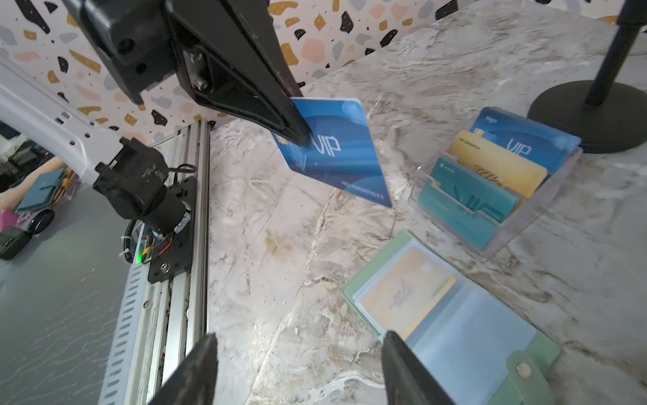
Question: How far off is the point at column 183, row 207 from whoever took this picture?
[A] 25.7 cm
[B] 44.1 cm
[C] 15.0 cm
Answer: B

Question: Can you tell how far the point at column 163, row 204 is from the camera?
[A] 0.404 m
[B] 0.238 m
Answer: A

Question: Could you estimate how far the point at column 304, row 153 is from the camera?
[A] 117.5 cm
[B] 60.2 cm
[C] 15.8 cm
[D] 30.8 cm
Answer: C

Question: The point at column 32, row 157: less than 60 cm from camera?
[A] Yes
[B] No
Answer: B

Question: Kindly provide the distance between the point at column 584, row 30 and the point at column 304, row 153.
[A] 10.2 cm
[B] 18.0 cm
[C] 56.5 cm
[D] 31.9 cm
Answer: C

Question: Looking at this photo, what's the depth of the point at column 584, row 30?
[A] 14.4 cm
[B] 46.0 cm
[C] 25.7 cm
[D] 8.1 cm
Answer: B

